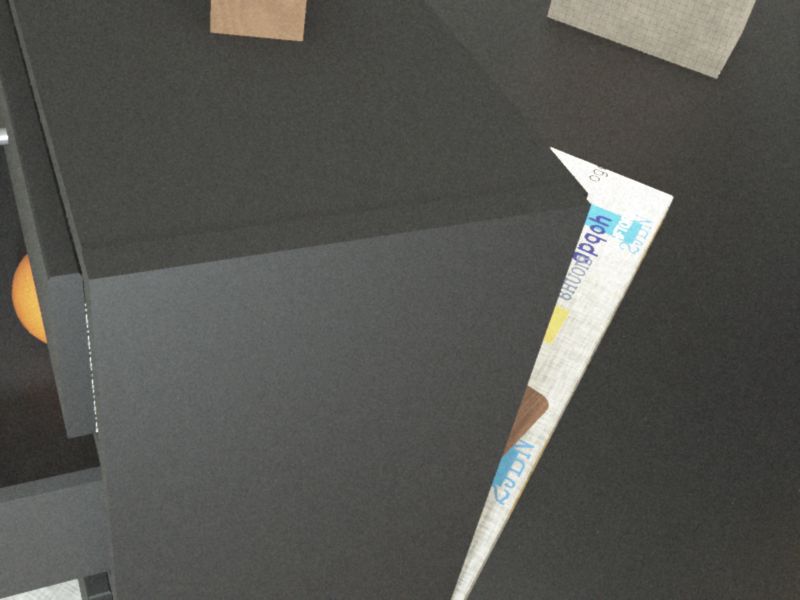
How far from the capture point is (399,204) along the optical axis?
0.39m

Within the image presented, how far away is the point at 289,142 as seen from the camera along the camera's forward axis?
41.2 cm

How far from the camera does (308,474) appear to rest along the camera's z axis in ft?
1.53

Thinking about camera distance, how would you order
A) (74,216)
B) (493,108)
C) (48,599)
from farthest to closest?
(48,599) → (493,108) → (74,216)

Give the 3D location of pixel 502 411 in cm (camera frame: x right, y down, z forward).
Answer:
(5.2, 5.7, 49.6)

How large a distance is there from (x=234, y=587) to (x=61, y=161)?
24.7 centimetres

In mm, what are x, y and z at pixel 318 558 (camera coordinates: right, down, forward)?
(-44, 139, 525)

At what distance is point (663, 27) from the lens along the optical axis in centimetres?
294.7

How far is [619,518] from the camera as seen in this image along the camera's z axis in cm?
170.2

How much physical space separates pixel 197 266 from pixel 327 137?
10.0 centimetres

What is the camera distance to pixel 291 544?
504 millimetres

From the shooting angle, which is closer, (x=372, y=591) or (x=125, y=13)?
(x=125, y=13)

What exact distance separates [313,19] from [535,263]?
177 millimetres

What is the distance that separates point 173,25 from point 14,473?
0.26 metres

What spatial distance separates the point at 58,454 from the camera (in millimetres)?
545

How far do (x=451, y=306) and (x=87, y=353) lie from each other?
0.15 metres

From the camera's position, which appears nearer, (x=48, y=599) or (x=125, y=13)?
(x=125, y=13)

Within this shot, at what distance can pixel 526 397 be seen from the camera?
81.1cm

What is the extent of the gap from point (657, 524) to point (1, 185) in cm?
132.9

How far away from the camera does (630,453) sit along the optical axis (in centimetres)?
181.5

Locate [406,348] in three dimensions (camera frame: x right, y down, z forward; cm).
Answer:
(0.3, 2.1, 42.9)

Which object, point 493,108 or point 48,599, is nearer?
point 493,108

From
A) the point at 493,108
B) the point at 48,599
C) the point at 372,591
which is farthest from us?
the point at 48,599
